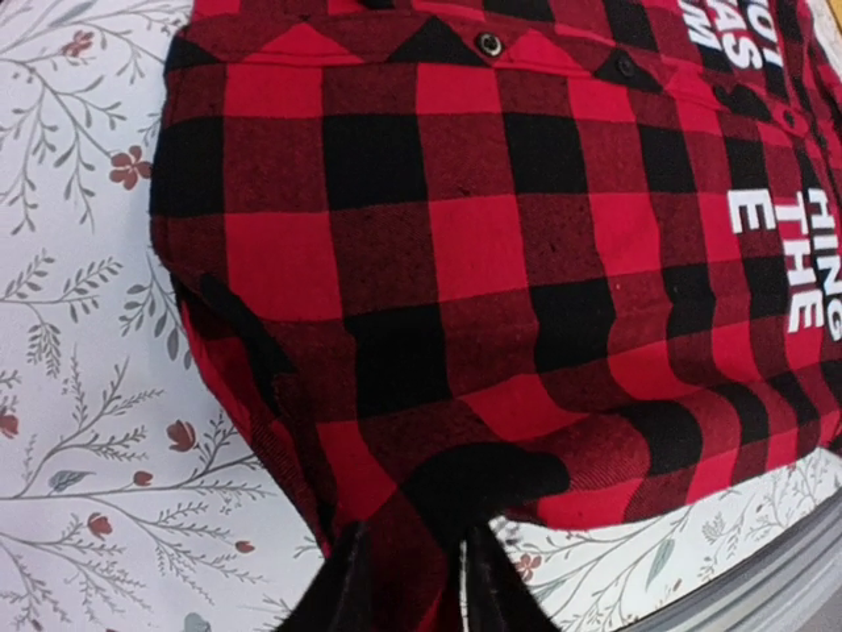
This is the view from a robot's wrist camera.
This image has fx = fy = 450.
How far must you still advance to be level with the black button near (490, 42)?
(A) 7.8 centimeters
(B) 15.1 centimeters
(B)
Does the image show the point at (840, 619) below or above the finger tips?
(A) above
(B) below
(B)
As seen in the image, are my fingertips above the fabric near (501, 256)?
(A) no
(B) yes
(A)
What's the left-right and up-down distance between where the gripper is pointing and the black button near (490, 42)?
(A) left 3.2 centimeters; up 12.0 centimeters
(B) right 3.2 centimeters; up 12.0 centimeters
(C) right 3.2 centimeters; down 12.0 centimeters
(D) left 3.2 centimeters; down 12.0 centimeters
(B)
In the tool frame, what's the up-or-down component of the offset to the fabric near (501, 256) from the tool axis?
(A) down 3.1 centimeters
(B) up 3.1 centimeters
(B)
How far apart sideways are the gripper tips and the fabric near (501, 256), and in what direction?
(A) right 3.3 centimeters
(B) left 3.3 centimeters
(A)
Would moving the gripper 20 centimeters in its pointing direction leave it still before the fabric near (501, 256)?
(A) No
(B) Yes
(A)
